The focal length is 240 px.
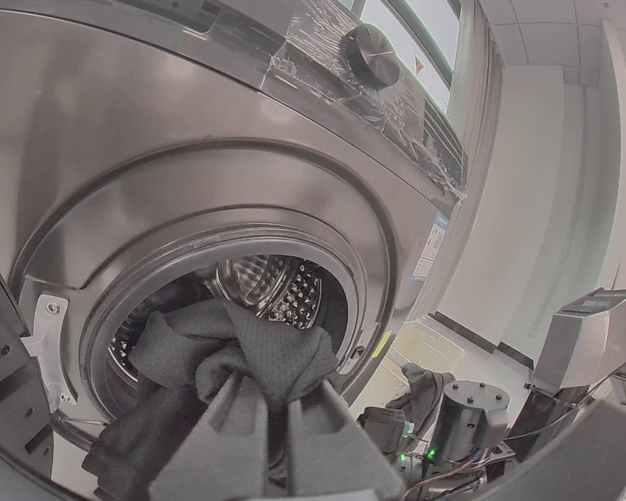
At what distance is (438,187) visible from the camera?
313mm

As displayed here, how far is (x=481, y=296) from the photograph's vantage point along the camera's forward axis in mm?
2032

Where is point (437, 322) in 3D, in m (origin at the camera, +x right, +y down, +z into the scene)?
(1.276, 0.743, 2.306)

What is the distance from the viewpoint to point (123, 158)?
0.103m

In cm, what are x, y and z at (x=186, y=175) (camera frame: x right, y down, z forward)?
(-8.2, -4.9, 13.5)

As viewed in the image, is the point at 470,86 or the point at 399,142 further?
the point at 470,86

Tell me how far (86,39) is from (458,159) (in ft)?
1.455

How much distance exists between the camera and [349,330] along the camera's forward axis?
32.0cm

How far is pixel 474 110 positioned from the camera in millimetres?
1471

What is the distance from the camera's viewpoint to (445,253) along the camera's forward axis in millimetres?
1971

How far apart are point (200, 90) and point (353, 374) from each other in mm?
437

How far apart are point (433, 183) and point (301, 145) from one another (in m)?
0.216

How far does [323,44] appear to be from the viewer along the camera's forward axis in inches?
5.48

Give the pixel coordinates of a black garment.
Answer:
(227, 345)

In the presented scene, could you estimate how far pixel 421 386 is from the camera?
1.889 ft

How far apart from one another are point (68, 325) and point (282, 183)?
207 mm

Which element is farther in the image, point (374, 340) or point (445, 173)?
point (374, 340)

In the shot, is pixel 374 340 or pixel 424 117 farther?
pixel 374 340
